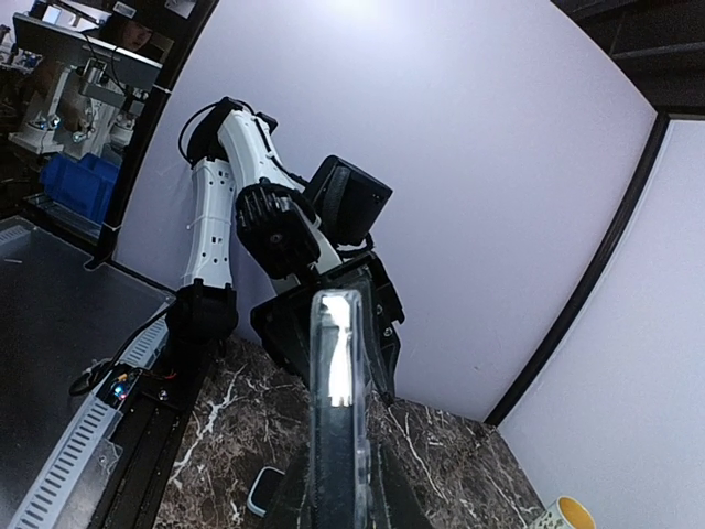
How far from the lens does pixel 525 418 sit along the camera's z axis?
816 millimetres

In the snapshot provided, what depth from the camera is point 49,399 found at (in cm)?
33.2

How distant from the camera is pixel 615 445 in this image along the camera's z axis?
0.55 m

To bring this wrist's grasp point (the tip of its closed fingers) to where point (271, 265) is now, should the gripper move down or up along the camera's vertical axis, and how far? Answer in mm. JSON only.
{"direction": "up", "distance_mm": 52}

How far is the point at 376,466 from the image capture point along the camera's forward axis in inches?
2.86

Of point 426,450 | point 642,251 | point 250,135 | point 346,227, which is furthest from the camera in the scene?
point 642,251

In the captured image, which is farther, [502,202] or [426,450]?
[502,202]

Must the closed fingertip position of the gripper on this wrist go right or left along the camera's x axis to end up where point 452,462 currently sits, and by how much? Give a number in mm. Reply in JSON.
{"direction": "right", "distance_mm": 209}

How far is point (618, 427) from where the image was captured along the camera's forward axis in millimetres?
567

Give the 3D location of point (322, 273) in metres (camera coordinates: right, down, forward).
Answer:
(-0.014, 0.006, 0.263)

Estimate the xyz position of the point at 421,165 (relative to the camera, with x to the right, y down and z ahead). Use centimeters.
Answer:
(15.1, -19.0, 69.3)

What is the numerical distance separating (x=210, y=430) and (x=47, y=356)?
0.24 metres

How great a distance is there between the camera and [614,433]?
56.9 centimetres

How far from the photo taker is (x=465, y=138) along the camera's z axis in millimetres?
683

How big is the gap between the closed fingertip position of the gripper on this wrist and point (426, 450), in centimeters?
63.8

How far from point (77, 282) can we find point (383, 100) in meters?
0.64

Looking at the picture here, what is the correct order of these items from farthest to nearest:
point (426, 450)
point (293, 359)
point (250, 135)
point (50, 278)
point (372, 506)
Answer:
1. point (426, 450)
2. point (50, 278)
3. point (250, 135)
4. point (293, 359)
5. point (372, 506)

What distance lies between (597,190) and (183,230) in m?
0.93

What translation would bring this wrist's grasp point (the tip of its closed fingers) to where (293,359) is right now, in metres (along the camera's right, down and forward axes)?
(-0.029, 0.004, 0.124)

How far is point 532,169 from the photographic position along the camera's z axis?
71.6 cm

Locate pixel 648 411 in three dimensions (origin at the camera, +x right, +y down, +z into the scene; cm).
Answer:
(58.6, 27.9, 52.0)

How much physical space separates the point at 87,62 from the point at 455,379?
1.13 meters

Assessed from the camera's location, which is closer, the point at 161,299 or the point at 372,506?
the point at 372,506

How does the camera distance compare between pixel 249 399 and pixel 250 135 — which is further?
pixel 249 399

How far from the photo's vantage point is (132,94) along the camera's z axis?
0.68 m

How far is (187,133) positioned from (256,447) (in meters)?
0.54

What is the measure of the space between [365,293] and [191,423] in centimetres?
35.7
